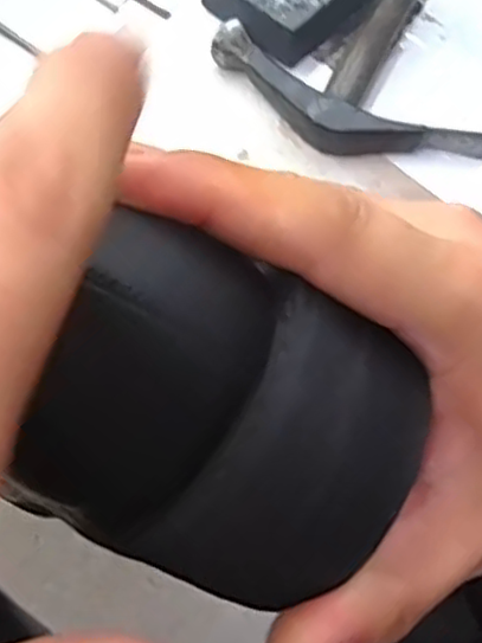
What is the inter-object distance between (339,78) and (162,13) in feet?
0.57

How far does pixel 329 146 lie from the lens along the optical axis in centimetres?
43.9

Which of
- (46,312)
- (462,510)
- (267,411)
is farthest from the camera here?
(462,510)

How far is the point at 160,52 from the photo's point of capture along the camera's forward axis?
0.51 meters

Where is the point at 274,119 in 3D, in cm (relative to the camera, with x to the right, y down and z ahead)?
(2.0, -12.1, 44.9)

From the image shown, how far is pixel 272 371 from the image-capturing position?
15.2 centimetres

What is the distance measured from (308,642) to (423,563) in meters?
0.04

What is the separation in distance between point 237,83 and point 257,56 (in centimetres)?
2.7

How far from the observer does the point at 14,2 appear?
54.7cm

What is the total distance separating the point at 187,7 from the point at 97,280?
454mm

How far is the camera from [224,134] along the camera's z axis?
44.9 cm

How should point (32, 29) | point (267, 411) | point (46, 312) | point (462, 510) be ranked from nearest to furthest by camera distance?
point (46, 312), point (267, 411), point (462, 510), point (32, 29)

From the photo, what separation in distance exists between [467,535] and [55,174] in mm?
132

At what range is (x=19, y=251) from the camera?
9.2cm

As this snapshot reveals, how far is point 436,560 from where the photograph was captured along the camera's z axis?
0.583ft

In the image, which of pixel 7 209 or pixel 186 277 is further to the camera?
pixel 186 277

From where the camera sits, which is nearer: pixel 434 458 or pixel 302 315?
pixel 302 315

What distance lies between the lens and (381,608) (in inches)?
6.36

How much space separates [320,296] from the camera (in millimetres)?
162

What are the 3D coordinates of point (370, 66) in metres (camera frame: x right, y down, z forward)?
(0.077, -0.153, 0.446)

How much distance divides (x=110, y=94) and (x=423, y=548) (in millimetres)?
126

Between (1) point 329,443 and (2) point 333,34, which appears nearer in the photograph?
(1) point 329,443

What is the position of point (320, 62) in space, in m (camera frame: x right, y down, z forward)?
(0.049, -0.161, 0.464)
